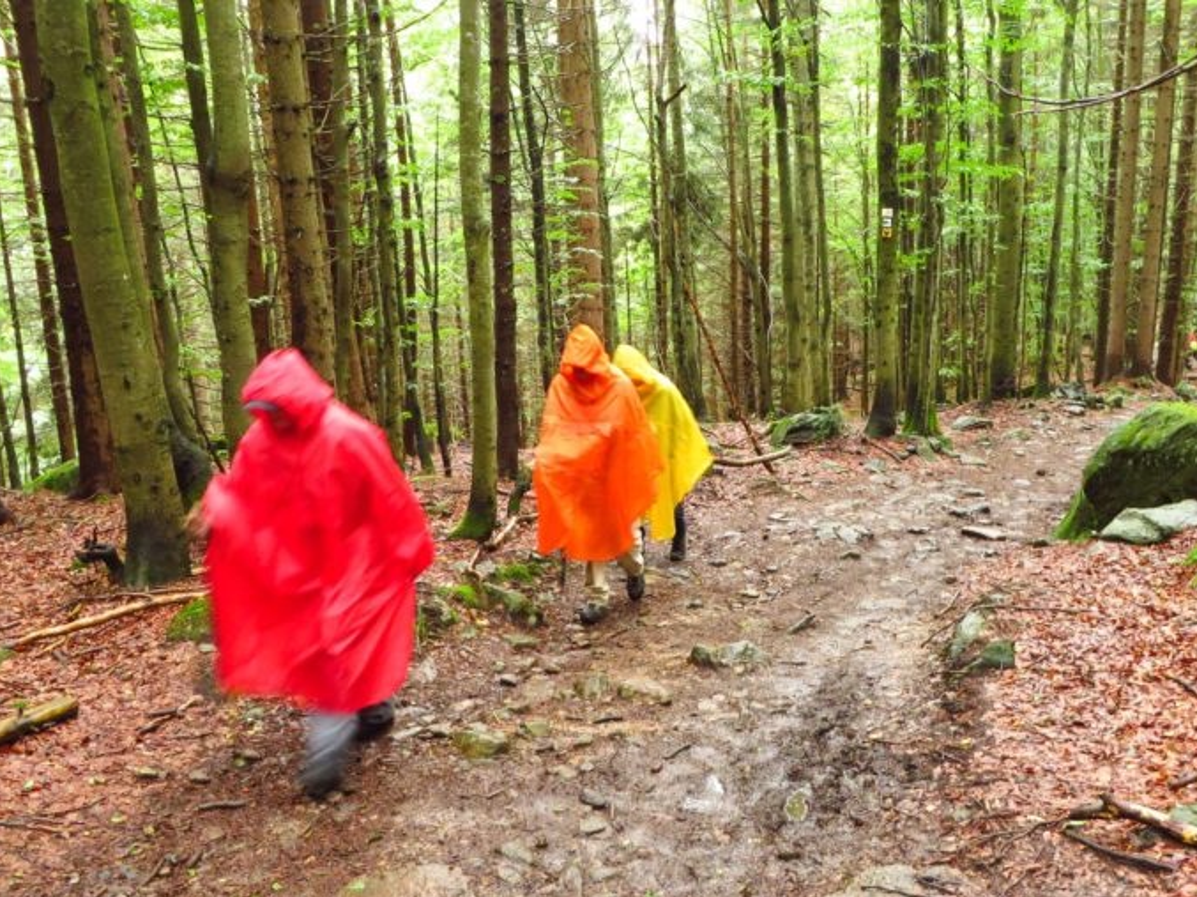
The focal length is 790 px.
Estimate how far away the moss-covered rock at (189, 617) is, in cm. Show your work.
Endpoints: (165, 630), (212, 630)
True span ≈ 31.2 cm
Span in pixels = 212 - 165 = 47 px
Depth = focal length · true span / span in pixels = 790 · 31.2 / 47 = 524.4 cm
